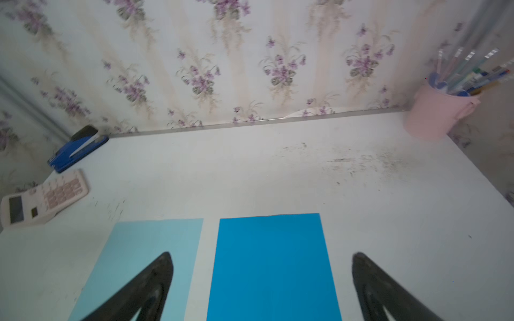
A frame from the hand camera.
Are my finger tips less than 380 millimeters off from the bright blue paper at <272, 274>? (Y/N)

Y

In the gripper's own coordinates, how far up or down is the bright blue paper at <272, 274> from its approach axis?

down: 223 millimeters

